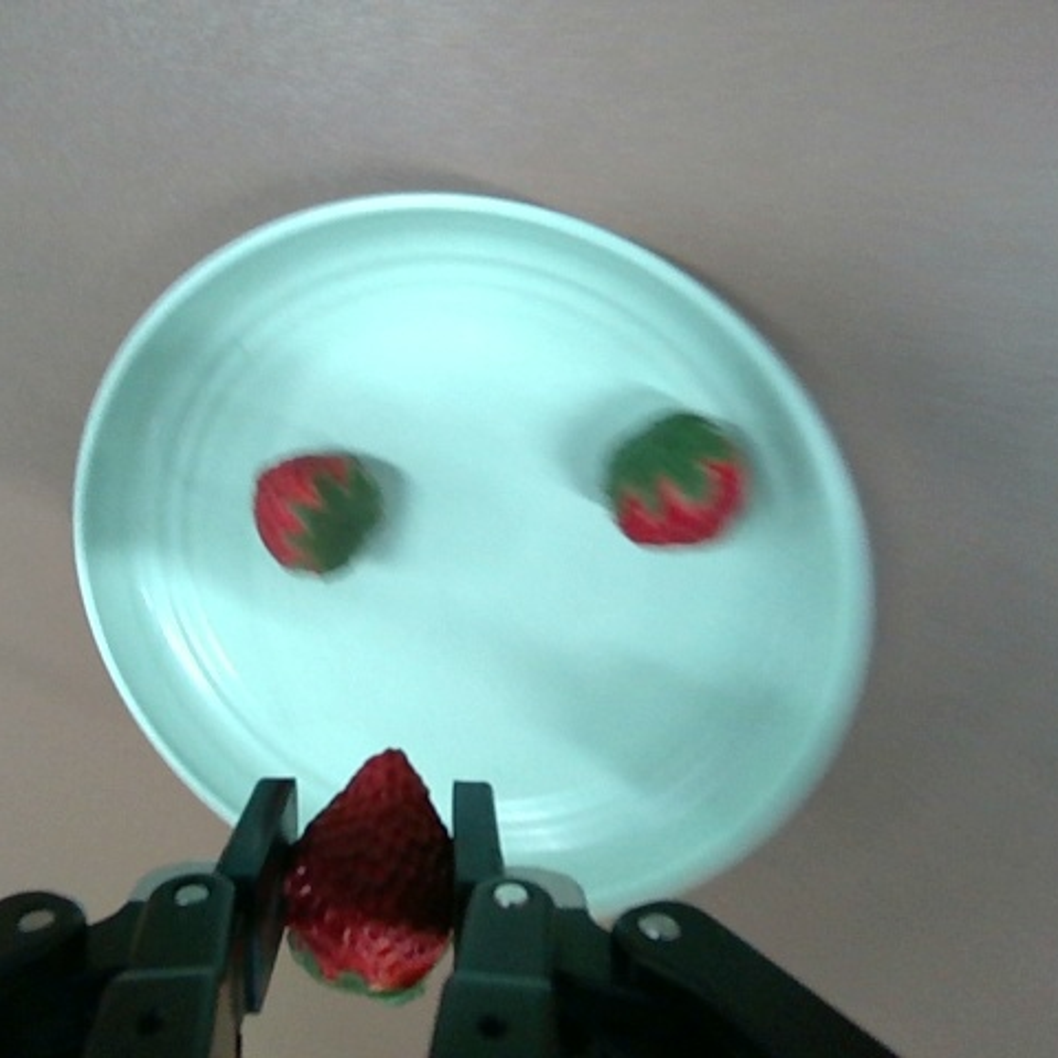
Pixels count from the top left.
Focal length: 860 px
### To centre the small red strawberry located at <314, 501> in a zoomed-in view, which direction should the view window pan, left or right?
left

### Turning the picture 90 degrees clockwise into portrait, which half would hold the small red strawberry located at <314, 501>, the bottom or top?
top

